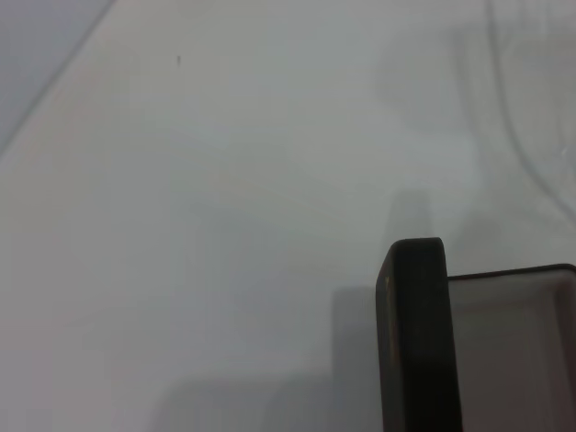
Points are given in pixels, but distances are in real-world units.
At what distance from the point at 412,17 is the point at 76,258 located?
0.748 feet

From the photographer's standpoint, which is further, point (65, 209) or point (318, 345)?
point (65, 209)

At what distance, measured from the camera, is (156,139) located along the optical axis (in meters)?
0.324

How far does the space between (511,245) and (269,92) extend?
151 mm

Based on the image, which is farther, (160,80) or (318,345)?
(160,80)

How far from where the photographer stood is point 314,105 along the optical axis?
12.08 inches

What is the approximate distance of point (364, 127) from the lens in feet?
0.970

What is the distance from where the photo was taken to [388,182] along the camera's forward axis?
283mm

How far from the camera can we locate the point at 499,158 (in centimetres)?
27.4

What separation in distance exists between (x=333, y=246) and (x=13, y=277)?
0.598ft

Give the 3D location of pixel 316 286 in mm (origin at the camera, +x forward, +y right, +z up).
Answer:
(275, 14, -35)

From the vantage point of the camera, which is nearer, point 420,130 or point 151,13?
point 420,130

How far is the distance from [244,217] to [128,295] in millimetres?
75

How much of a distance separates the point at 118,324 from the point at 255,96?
145mm

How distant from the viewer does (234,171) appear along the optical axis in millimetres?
306

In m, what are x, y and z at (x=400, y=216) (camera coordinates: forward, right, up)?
(0.276, 0.055, 0.000)

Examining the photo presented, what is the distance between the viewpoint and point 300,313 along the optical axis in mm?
273

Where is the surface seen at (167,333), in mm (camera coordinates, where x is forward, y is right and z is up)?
(285, -61, -60)

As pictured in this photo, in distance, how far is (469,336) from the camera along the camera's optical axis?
25.4 centimetres

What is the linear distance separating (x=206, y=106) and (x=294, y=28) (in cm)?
6.8

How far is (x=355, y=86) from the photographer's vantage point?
0.305 metres
